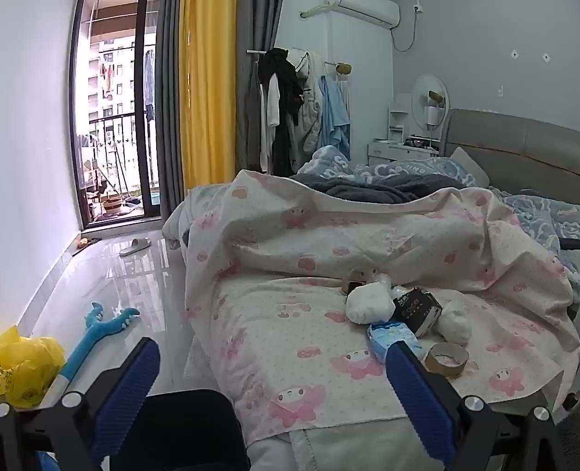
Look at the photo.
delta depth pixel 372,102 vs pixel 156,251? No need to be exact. 85cm
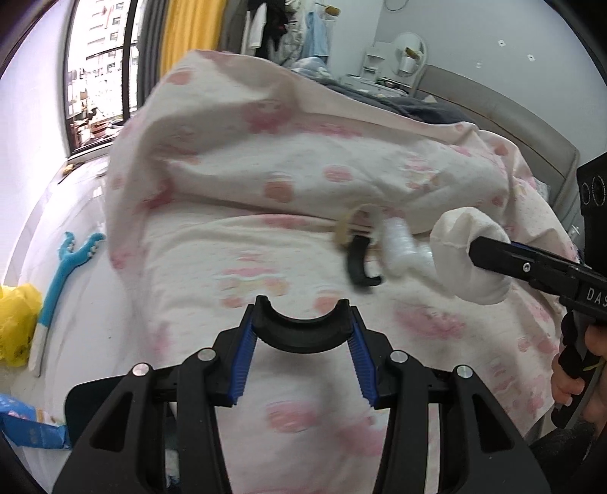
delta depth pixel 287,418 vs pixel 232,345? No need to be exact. 2cm
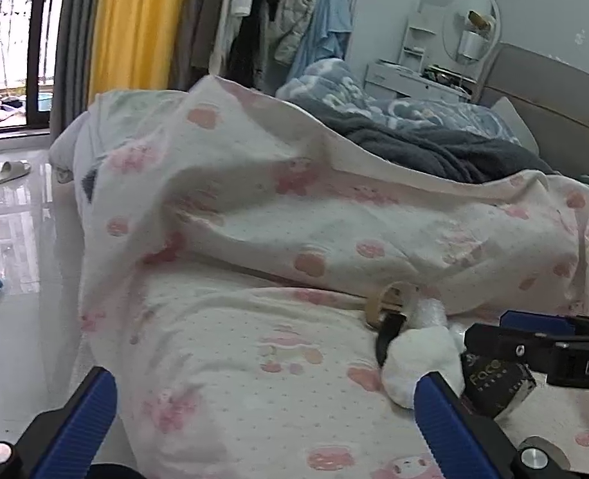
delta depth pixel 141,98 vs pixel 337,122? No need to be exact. 53cm
